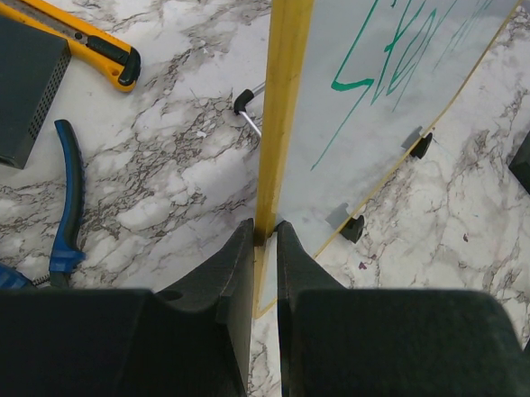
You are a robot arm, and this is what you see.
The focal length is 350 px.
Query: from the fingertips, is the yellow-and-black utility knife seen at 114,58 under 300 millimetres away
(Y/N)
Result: Y
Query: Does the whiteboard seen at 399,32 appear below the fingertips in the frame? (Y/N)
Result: N
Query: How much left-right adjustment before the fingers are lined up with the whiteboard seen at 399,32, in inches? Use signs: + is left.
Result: -1.8
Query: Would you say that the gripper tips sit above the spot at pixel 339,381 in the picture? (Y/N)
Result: Y
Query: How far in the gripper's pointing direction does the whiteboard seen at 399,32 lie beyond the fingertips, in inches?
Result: 1.2
